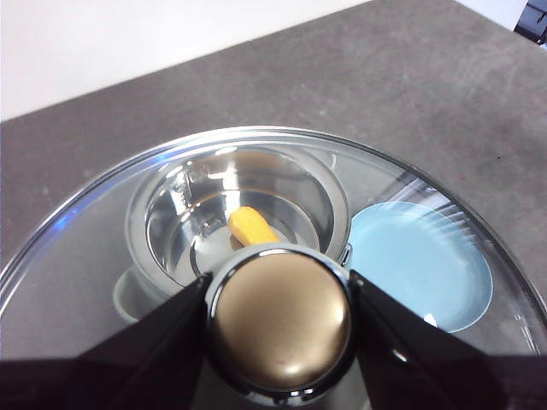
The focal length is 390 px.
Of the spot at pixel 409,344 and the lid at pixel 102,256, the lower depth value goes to the spot at pixel 409,344.
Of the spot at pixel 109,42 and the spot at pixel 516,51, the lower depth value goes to the spot at pixel 109,42.
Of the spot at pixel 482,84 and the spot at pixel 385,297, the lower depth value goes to the spot at pixel 385,297.
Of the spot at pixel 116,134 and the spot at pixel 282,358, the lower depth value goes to the spot at pixel 282,358.
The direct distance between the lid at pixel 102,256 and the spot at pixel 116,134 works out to 25 centimetres.
